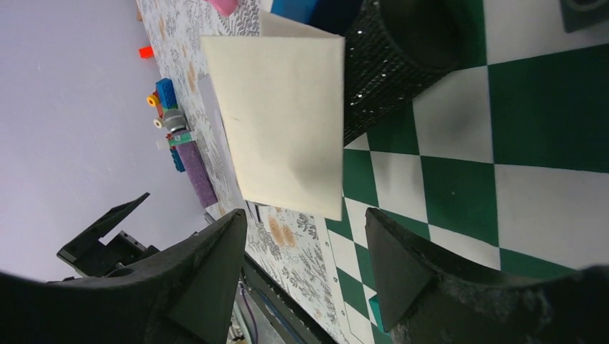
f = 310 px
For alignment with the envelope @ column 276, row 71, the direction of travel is left.
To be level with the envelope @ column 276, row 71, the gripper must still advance 3 centimetres.
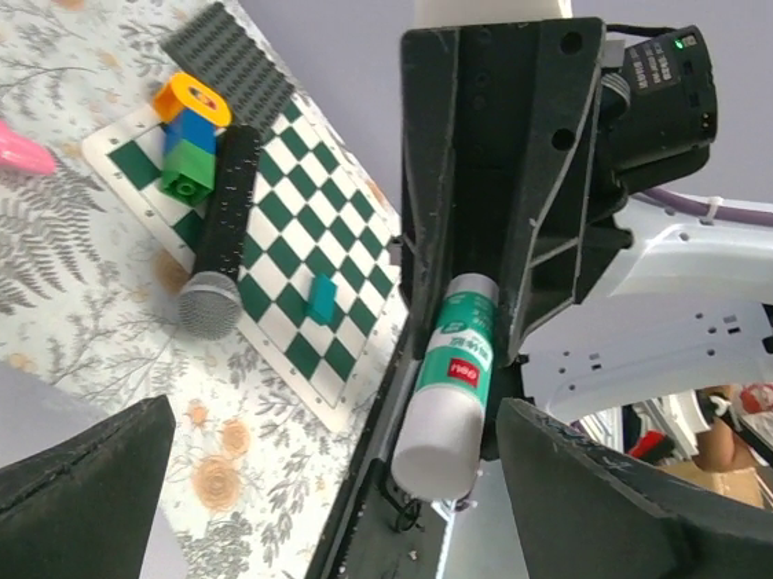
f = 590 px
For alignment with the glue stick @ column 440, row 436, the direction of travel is right.
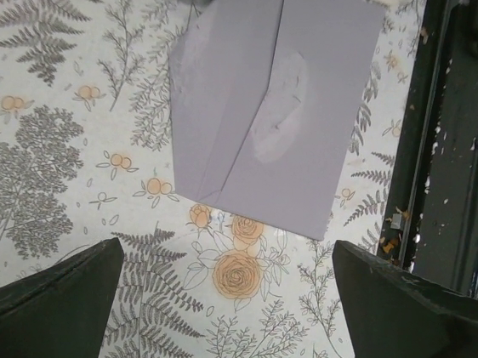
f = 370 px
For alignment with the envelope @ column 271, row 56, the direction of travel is right.
